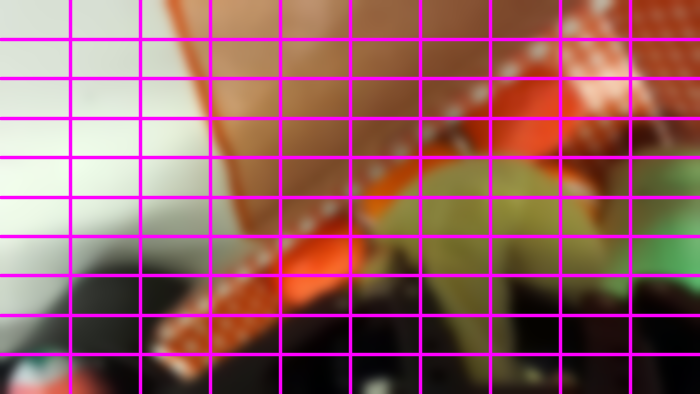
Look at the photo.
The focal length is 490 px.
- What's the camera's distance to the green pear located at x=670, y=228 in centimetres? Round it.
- 21cm
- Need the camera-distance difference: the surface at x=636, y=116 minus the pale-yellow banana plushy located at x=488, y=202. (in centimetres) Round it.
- 12cm
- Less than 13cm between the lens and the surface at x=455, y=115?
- no
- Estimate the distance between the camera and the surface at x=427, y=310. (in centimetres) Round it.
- 12cm
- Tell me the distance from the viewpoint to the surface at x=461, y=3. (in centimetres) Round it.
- 24cm
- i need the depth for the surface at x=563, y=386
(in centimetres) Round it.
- 9cm
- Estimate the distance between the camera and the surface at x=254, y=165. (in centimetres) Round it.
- 27cm
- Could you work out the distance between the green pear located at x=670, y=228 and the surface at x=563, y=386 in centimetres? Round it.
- 15cm
